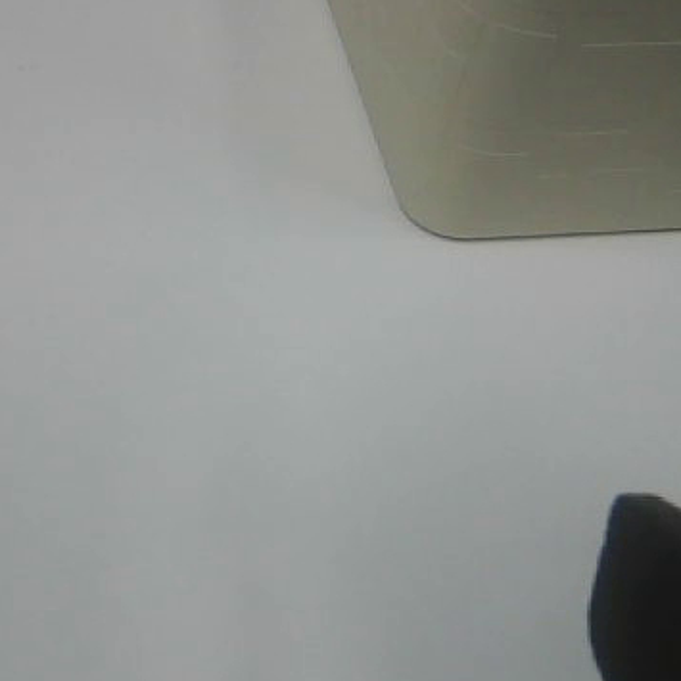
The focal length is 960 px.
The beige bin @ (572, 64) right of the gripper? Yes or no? yes
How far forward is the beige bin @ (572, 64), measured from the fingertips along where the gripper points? 309 millimetres
